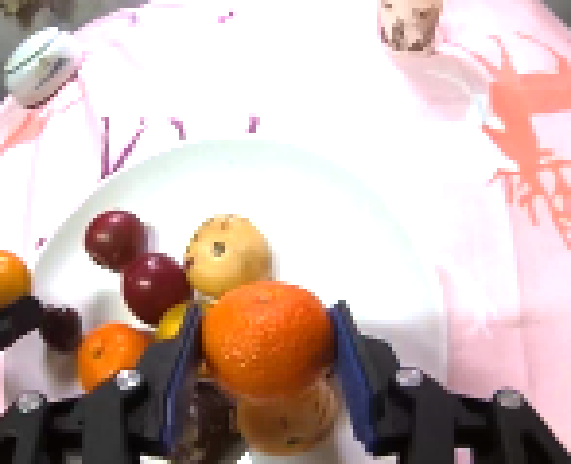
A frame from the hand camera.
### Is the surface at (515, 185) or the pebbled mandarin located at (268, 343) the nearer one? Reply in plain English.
In the depth comparison of the surface at (515, 185) and the pebbled mandarin located at (268, 343), the closer one is the pebbled mandarin located at (268, 343).

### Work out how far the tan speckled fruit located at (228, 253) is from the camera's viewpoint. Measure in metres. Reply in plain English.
The distance from the camera to the tan speckled fruit located at (228, 253) is 0.170 metres.

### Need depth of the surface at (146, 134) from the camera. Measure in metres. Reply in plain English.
The camera depth at the surface at (146, 134) is 0.292 metres.

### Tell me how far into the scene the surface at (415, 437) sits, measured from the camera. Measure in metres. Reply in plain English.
The estimated depth of the surface at (415, 437) from the camera is 0.057 metres.

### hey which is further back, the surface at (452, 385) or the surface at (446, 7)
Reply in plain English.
Between the surface at (452, 385) and the surface at (446, 7), the object deeper in the scene is the surface at (446, 7).

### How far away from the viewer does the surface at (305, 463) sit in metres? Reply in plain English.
Seen from the camera, the surface at (305, 463) lies at a depth of 0.138 metres.

